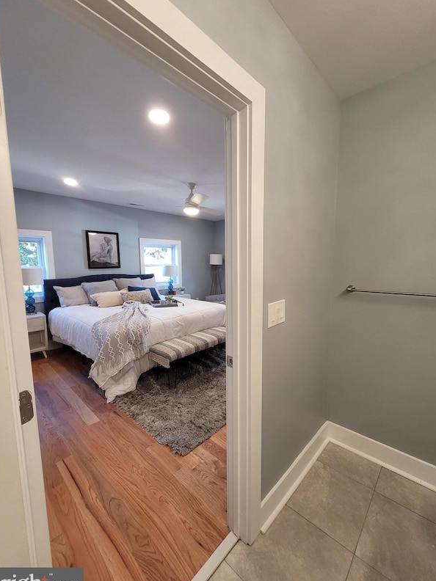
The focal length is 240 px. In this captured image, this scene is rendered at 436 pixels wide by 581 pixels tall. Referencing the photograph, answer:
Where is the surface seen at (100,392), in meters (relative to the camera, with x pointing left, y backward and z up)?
(1.28, -2.63, -1.10)

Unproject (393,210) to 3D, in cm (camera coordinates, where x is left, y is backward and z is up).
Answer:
(-107, -148, 49)

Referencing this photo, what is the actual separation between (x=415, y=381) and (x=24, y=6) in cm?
275

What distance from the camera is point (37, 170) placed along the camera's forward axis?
2838mm

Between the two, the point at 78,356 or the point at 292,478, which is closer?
the point at 292,478

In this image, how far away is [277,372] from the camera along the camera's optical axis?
1.29 metres

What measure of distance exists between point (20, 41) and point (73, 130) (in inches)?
33.7

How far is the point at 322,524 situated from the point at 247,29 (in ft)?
7.54

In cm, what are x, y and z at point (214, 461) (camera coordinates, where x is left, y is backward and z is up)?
(3, -173, -121)

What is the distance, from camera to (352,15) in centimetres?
103

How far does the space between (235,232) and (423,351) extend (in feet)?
4.56

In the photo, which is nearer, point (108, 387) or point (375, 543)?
point (375, 543)

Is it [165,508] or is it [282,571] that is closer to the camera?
[282,571]

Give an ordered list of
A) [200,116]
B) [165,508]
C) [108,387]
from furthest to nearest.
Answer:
[108,387], [200,116], [165,508]

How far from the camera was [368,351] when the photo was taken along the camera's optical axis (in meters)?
1.67

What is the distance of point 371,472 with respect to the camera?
1608mm

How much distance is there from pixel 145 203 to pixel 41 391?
11.1ft

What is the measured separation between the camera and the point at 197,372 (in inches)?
118

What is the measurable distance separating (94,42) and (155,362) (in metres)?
2.56

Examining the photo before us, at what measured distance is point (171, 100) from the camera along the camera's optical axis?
1614 mm

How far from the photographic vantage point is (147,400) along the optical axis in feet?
8.05

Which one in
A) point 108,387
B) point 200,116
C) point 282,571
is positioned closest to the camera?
point 282,571

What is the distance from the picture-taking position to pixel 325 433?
1.87m
